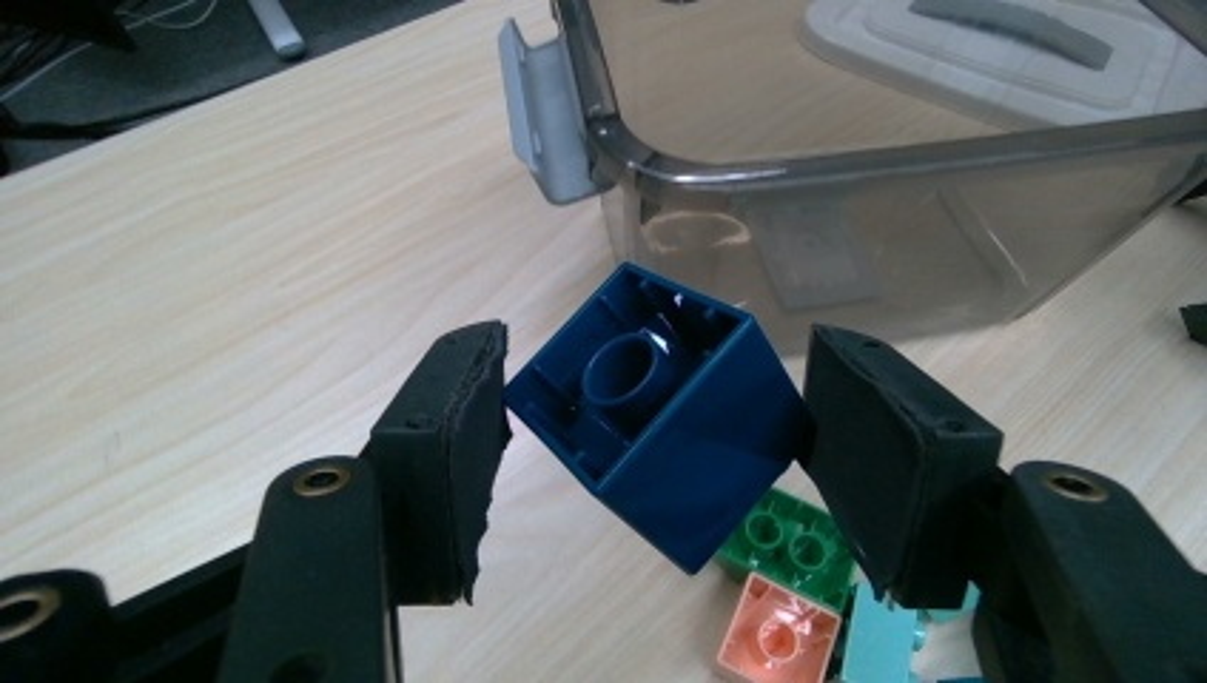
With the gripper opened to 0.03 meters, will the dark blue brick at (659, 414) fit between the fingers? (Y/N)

N

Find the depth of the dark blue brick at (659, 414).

86 millimeters

